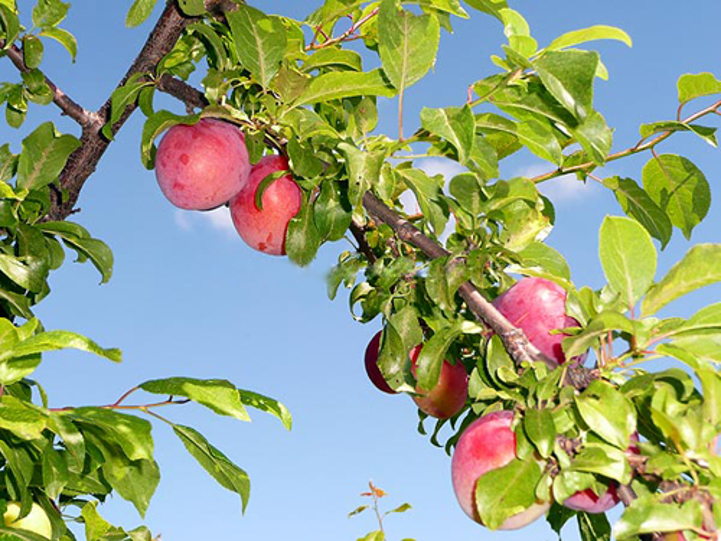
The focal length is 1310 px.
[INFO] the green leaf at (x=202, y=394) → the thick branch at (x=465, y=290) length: 15.1 cm.
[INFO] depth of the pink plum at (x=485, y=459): 63.4 cm.
